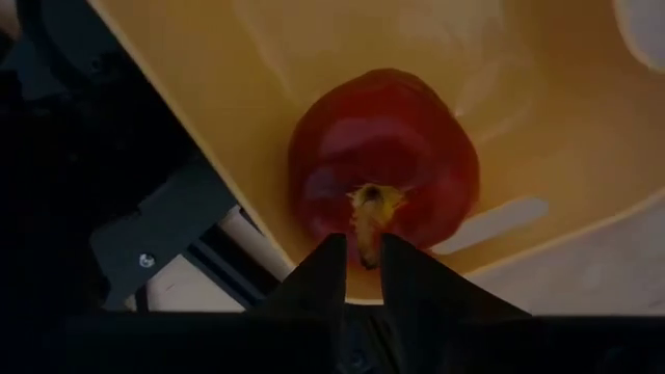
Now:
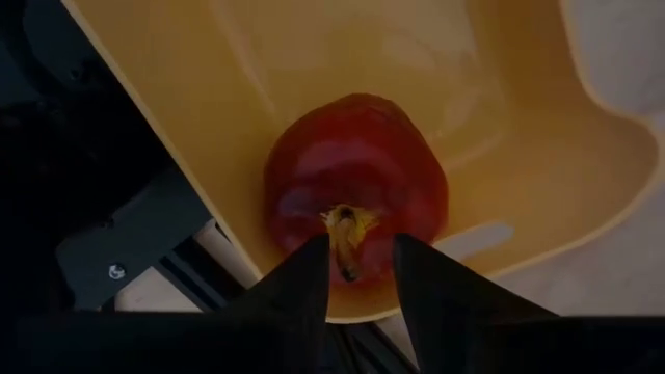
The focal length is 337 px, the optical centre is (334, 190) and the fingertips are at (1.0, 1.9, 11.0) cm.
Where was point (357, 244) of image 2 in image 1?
[385, 223]
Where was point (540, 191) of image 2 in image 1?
[576, 163]
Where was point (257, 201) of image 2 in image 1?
[281, 185]
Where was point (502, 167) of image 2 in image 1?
[533, 139]
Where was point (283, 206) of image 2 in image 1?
[308, 188]
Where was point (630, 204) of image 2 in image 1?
out of view
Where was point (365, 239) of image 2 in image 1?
[393, 218]
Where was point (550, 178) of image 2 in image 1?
[587, 148]
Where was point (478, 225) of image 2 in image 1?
[510, 201]
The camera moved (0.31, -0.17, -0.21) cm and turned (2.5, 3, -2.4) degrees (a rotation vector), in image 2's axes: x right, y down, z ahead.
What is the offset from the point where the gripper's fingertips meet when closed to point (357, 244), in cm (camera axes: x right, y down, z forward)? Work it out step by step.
In image 1: (385, 223)
Lens distortion: small
With the camera's turn undone = (385, 223) rotated by (-2.5, -3, 2.4) degrees = (366, 239)
Disparity in x = 366 - 357 = 9 px, too small to triangulate
Depth by eye: about 12.0 cm
Right of the camera = (x - centre x) * depth / focal length = (357 - 334) * 12.0 / 337 = 0.8 cm
Down from the camera = (y - centre y) * depth / focal length = (244 - 190) * 12.0 / 337 = 1.9 cm
From the fingertips = (right, down, depth) - fingertips = (0.8, 1.9, 12.0) - (1.0, 1.9, 11.0) = (-0.2, 0.0, 1.0) cm
Would the fingertips close on that exact spot? maybe
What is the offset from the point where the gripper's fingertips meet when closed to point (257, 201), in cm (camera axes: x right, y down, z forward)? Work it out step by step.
In image 1: (281, 185)
Lens distortion: small
With the camera's turn undone = (281, 185) rotated by (-2.5, -3, 2.4) degrees = (263, 197)
Disparity in x = 263 - 257 = 6 px, too small to triangulate
Depth by eye: about 15.8 cm
Right of the camera = (x - centre x) * depth / focal length = (257 - 334) * 15.8 / 337 = -3.6 cm
Down from the camera = (y - centre y) * depth / focal length = (201 - 190) * 15.8 / 337 = 0.5 cm
From the fingertips = (right, down, depth) - fingertips = (-3.6, 0.5, 15.8) - (1.0, 1.9, 11.0) = (-4.6, -1.4, 4.8) cm
Would the fingertips close on that exact spot? no
